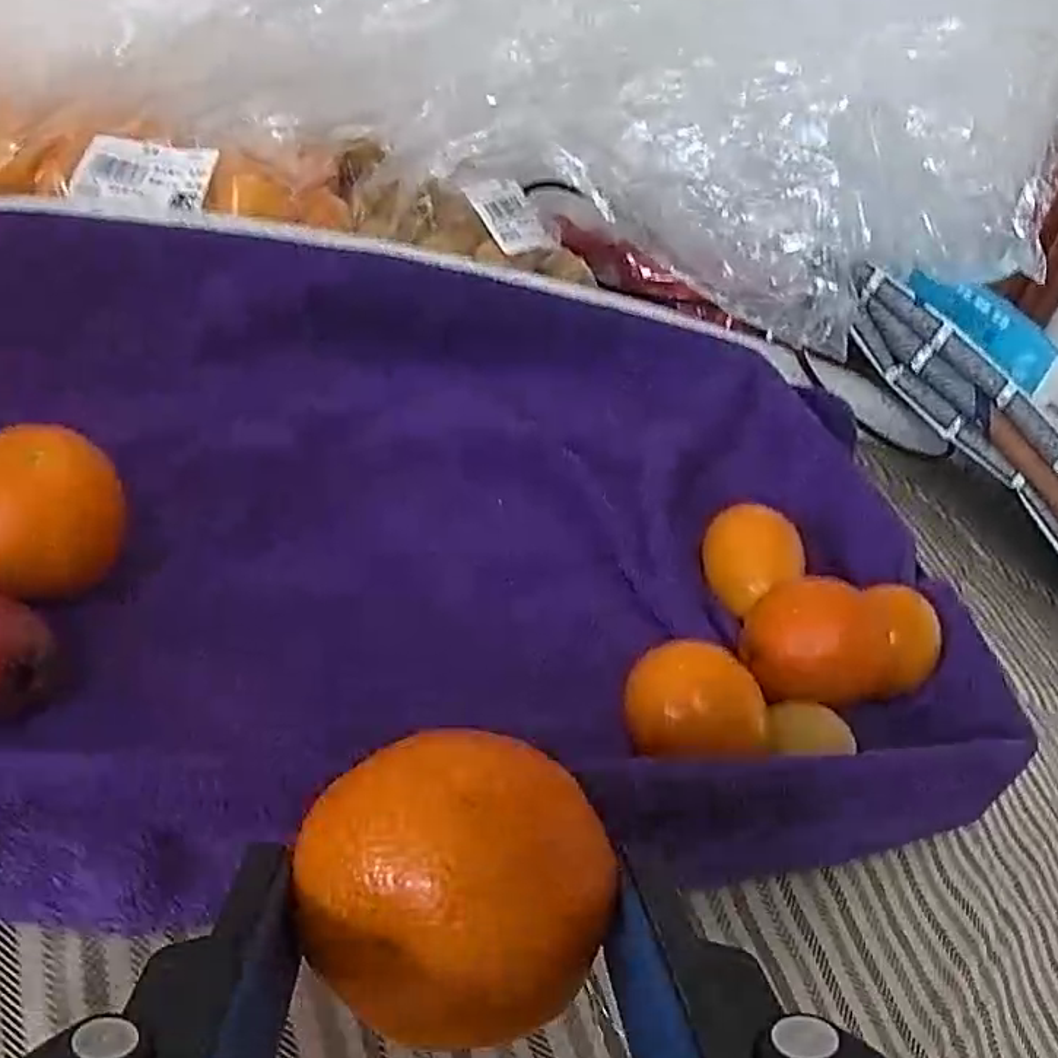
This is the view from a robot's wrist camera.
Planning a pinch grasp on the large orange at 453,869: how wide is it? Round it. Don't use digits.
Four centimetres.
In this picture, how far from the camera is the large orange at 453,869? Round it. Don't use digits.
Ten centimetres.
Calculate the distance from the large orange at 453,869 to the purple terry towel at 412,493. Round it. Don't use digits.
Sixteen centimetres.
